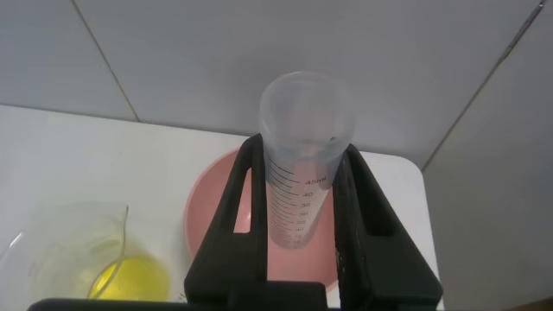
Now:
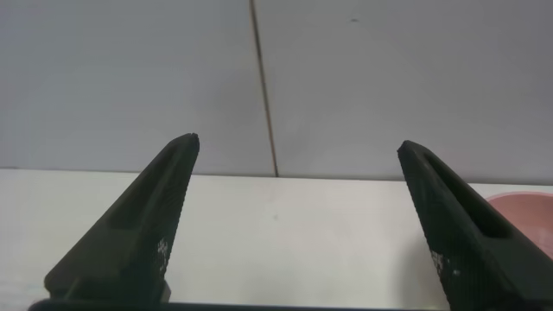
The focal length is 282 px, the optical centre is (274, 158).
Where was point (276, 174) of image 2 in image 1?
[138, 120]
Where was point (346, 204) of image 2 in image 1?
[183, 149]
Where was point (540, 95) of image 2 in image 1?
[313, 60]
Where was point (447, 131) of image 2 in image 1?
[255, 88]
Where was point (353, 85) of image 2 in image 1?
[159, 35]
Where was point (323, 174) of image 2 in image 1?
[174, 122]
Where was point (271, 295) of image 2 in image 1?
[85, 212]
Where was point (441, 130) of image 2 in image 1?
[250, 86]
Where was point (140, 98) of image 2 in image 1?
out of view
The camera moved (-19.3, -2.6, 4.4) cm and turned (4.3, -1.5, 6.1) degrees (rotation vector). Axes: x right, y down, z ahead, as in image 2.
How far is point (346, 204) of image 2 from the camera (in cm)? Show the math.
Same point in image 1: (183, 149)
Lens distortion: small
Without the rotation = (183, 149) rotated by (-4.3, 1.5, -6.1) degrees = (192, 179)
Parallax in x = 192 - 346 = -154 px
Pixels from centre = 192 - 274 = -82 px
Depth = (focal length × move right - pixels from centre × move ahead) / parallax = (282 × (-19.3) - (-82) × 4.4) / (-154) = (-5442.6 - (-360.8)) / (-154) = -5081.8 / (-154) = 33.0 cm
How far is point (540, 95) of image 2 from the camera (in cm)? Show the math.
Same point in image 1: (313, 60)
Lens distortion: small
Without the rotation = (313, 60) rotated by (-4.3, 1.5, -6.1) degrees = (310, 79)
Parallax in x = 310 - 540 = -230 px
Pixels from centre = 310 - 274 = 36 px
Depth = (focal length × move right - pixels from centre × move ahead) / parallax = (282 × (-19.3) - 36 × 4.4) / (-230) = (-5442.6 - 158.4) / (-230) = -5601 / (-230) = 24.4 cm
